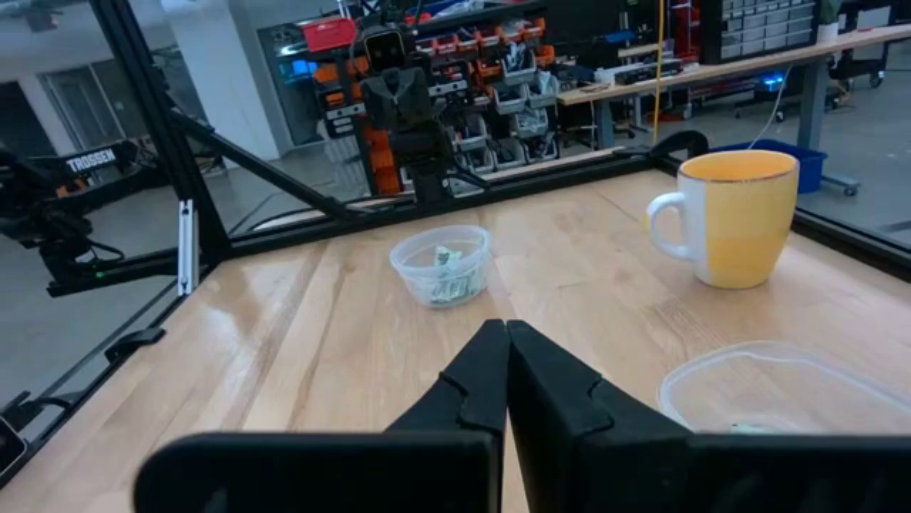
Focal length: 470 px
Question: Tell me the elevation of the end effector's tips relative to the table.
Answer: About 7.0 inches.

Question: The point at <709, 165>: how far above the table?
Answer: About 3.8 inches.

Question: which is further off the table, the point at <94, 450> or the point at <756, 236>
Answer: The point at <756, 236>.

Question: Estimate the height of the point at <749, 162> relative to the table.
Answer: About 3.9 inches.

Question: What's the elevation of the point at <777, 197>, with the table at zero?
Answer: About 3.5 inches.

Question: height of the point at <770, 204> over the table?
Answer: About 3.3 inches.

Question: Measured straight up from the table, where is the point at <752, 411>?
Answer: About 0.0 inches.

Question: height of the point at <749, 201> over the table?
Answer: About 3.5 inches.

